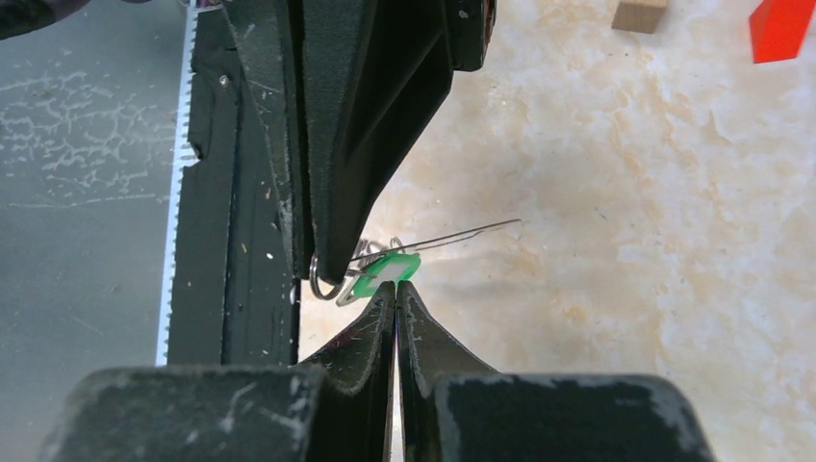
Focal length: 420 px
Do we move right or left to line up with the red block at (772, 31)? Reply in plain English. Measured against the claw, the red block at (772, 31) lies right.
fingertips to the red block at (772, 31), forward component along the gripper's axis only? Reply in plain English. The forward distance from the fingertips along the approach axis to the red block at (772, 31) is 19.4cm.
